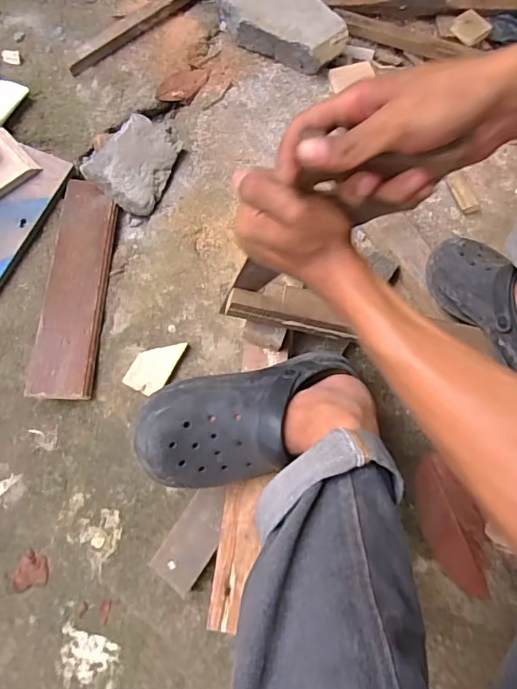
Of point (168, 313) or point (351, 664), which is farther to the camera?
point (168, 313)

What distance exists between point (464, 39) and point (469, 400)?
0.82m

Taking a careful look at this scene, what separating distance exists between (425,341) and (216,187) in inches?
21.49

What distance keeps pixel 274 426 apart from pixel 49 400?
1.154 feet

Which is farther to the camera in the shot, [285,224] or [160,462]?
[160,462]

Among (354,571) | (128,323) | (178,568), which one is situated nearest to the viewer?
(354,571)

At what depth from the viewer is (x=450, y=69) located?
25.3cm

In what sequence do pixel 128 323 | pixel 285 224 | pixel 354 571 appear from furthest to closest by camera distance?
pixel 128 323, pixel 354 571, pixel 285 224

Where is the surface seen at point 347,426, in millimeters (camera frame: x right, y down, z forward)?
(88, 77, 521)

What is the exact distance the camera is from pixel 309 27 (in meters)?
0.75

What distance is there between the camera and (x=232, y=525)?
0.61 metres

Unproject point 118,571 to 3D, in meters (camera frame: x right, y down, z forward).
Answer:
(-0.175, 0.272, 0.674)

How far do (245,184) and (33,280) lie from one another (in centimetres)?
52.5

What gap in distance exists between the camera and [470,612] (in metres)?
0.67

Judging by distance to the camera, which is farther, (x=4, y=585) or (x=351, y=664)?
(x=4, y=585)

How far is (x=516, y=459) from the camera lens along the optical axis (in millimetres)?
275

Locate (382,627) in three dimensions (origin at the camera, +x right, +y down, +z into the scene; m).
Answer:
(0.083, 0.185, 0.376)

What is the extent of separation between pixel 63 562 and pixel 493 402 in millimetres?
585

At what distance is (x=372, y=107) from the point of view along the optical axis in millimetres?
279

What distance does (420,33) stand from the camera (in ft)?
2.77

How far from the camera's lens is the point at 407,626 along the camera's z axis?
1.272 feet

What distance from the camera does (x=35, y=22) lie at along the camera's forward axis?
2.697 feet

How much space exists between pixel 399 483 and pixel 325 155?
34.2 centimetres
